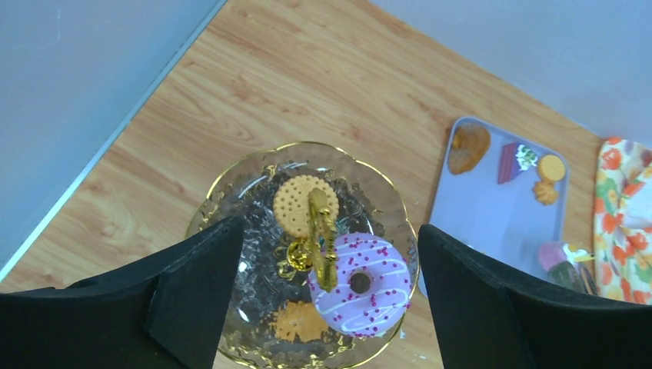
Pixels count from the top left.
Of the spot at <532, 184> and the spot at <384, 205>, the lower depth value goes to the spot at <384, 205>.
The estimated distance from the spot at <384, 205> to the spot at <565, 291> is 17.1 centimeters.
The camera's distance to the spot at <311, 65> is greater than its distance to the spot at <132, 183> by 9.1 centimeters.
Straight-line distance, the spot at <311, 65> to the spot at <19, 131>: 38.2 centimeters.
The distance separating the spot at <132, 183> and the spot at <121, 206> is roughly 3.4 centimeters.
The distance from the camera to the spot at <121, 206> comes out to 43.6 centimeters.
